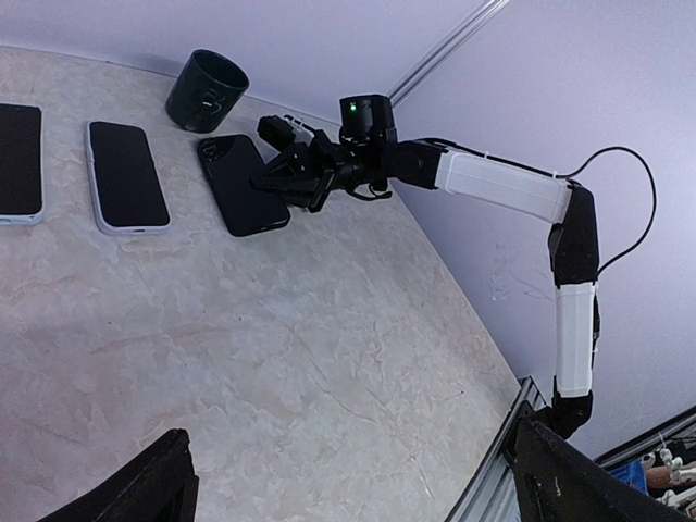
Query: State how much farther from the camera the spot at (392, 262) is than the spot at (562, 477). Answer in millimetres. Roughly is fine. Format: JSON
Result: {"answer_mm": 563}
Query: Find the distance between the spot at (600, 373) and the camera. Answer in millimetres. Roughly is fine. Format: JSON
Result: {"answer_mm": 683}
Query: What's the front-to-back distance from the spot at (81, 342) to the spot at (629, 307), relative to the camera (millimetres)? Roughly is fine. Format: JSON
Result: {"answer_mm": 419}
Query: depth from camera for the spot at (86, 256)
Answer in millimetres. Roughly is fine. Format: JSON
Result: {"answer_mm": 265}
